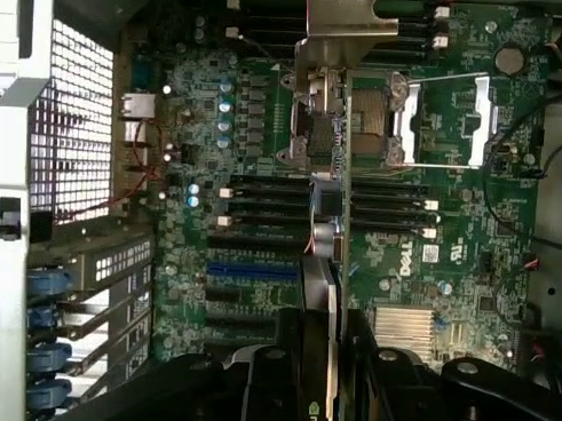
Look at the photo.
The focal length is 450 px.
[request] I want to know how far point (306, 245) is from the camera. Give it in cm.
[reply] around 33.8cm
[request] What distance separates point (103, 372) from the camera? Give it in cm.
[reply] around 27.7cm
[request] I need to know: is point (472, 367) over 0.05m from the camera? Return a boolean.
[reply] true
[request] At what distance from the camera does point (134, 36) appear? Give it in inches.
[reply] around 12.4in
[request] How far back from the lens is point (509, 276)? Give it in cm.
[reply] around 33.0cm
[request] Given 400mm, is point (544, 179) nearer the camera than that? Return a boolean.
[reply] true
